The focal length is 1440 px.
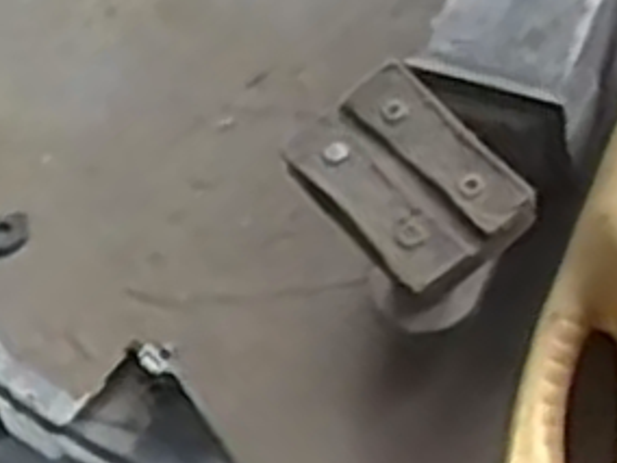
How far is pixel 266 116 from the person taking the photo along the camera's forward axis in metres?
0.975

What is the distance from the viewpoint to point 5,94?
3.440ft

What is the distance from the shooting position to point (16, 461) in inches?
29.62

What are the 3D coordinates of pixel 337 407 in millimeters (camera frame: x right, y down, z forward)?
(19, 111, 908)

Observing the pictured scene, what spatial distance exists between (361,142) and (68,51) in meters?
0.335

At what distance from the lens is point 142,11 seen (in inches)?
42.66

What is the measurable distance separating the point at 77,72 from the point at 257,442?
0.978 feet

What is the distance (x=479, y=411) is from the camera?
86.7 cm

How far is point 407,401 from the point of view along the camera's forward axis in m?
0.891

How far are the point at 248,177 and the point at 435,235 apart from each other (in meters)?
0.272

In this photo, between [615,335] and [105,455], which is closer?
[105,455]

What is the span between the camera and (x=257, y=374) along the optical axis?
0.938 meters

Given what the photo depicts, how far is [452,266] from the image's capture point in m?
0.738

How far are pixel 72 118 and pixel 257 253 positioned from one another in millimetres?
162

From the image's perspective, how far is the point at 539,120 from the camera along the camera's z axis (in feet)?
2.833

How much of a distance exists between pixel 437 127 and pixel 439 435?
203 mm

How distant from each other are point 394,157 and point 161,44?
0.332 m

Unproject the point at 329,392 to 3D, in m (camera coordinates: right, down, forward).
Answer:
(0.013, 0.102, 0.915)

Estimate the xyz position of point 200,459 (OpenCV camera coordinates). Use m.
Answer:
(-0.055, 0.117, 0.736)
